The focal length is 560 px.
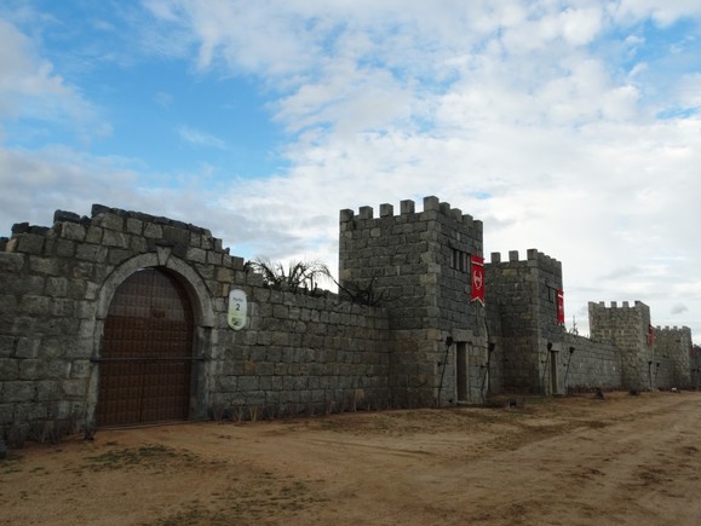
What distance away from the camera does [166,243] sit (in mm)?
9708

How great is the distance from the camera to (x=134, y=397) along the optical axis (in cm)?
933

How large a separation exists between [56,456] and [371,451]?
13.3ft

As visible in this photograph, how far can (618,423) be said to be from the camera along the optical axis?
12.8 m

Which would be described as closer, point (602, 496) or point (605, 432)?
point (602, 496)

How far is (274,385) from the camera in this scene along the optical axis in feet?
38.0

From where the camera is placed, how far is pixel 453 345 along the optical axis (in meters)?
15.8

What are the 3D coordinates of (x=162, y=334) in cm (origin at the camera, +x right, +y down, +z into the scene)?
(-332, 127, 989)

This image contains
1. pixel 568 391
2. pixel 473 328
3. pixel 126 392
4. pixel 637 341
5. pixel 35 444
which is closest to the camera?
pixel 35 444

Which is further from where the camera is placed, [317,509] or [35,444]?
[35,444]

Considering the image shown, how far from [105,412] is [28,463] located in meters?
2.44

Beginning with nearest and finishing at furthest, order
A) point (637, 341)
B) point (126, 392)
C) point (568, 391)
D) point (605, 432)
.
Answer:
point (126, 392) < point (605, 432) < point (568, 391) < point (637, 341)

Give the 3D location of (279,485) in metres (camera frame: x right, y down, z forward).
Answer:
(-0.74, 2.31, 5.82)

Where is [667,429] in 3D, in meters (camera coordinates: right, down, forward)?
(6.78, 3.58, 12.05)

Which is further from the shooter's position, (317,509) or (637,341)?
(637,341)

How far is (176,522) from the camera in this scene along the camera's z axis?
454 centimetres

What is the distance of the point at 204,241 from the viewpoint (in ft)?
34.3

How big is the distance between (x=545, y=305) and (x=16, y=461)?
20095mm

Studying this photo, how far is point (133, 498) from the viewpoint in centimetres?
520

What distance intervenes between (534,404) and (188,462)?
13.0 metres

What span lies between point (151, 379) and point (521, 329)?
16.0 metres

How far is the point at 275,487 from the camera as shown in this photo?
5720 mm

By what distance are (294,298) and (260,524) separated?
793 cm
